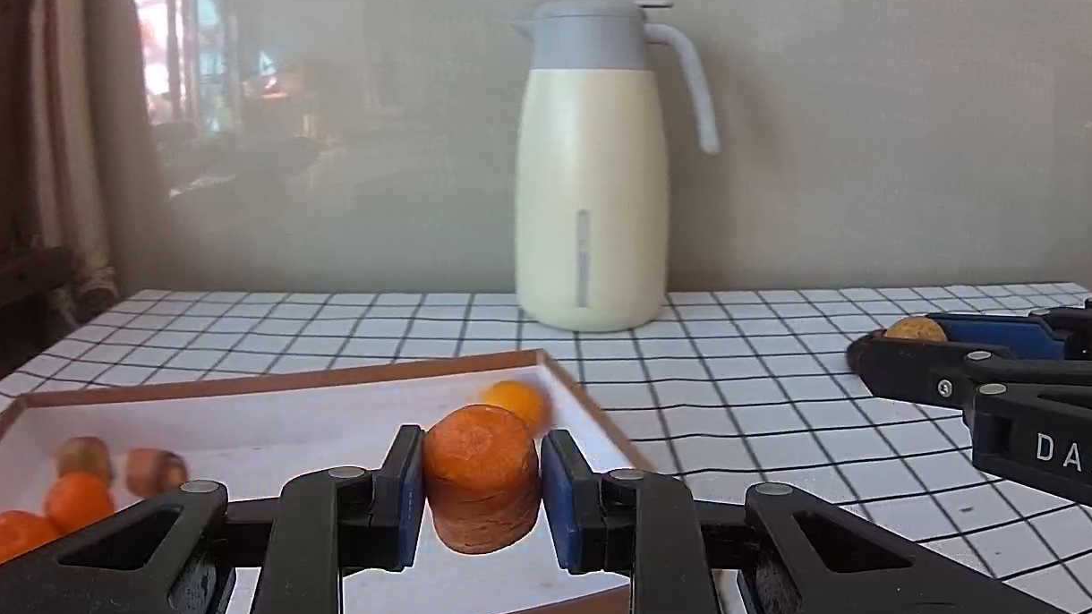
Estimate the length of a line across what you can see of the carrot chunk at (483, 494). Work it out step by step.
Physical span ≈ 3.3 cm
Edge pixels: (474, 403), (489, 553)
Span in pixels = √((489 - 474)² + (553 - 403)²) = 151 px
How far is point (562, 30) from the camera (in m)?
0.510
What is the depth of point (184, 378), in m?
0.481
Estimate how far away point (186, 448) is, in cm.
37.0
